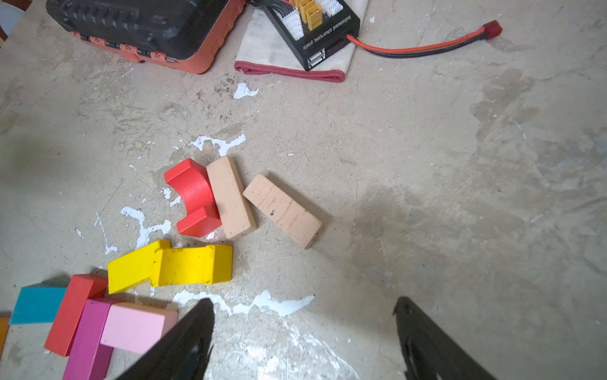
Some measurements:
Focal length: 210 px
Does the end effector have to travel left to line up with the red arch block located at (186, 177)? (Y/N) Y
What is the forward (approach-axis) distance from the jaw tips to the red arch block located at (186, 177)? 12.9 cm
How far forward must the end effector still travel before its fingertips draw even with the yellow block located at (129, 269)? 8.9 cm
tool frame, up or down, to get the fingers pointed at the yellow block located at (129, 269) Down
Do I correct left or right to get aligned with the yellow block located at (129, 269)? Left
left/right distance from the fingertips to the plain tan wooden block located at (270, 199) 2.6 cm left
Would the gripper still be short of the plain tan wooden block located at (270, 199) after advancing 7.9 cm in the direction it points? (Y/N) Y
